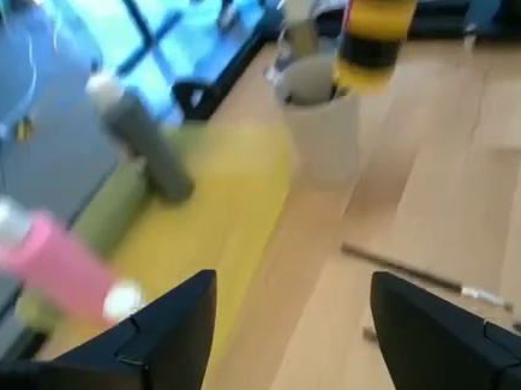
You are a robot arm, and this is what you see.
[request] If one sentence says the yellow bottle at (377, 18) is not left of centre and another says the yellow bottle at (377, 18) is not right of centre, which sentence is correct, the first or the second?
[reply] the first
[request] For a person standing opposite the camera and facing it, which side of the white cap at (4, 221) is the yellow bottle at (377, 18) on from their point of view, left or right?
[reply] left
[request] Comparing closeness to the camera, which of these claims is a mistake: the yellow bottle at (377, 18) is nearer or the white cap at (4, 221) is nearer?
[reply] the white cap is nearer
